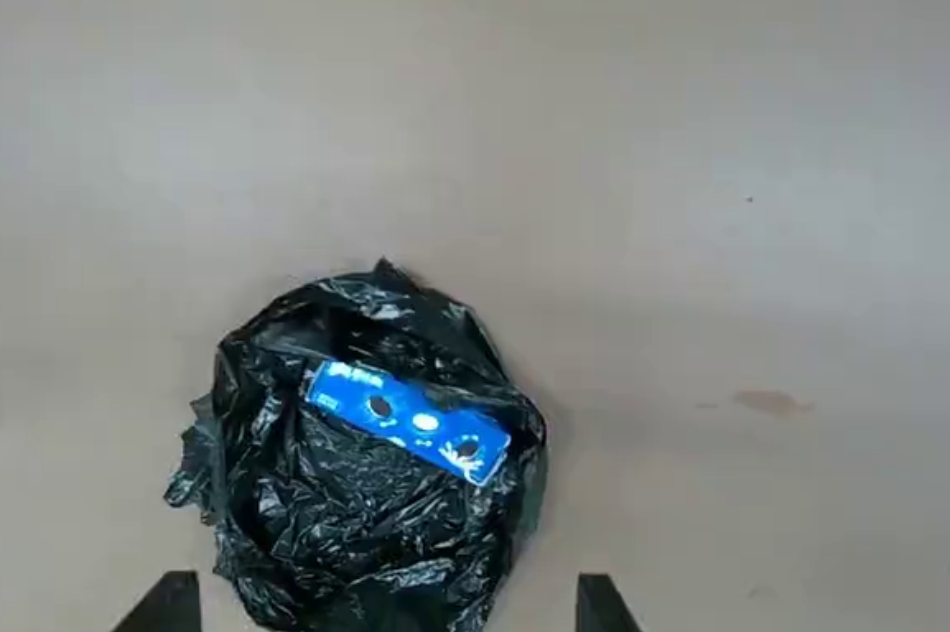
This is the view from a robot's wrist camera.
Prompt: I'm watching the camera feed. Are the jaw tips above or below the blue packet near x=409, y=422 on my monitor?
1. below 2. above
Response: 1

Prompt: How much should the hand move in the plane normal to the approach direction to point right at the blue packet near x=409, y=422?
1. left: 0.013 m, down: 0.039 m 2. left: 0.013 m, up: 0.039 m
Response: 1

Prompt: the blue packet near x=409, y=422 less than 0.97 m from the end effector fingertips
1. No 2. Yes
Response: 2

